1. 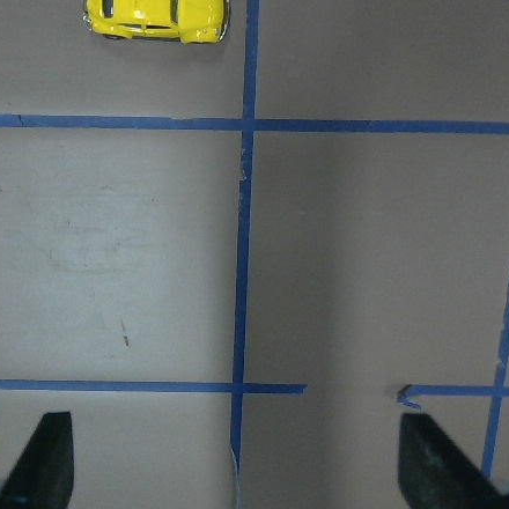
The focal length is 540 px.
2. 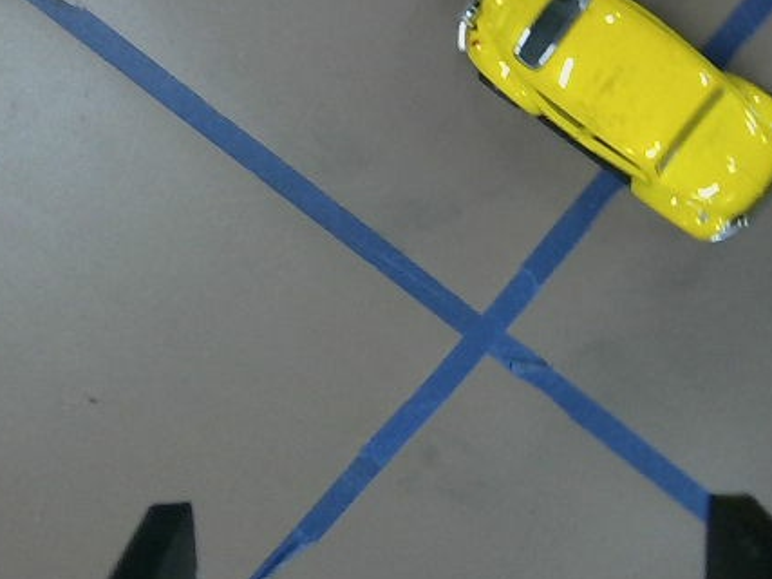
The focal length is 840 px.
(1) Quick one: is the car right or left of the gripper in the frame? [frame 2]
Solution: right
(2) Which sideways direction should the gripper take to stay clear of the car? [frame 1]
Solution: right
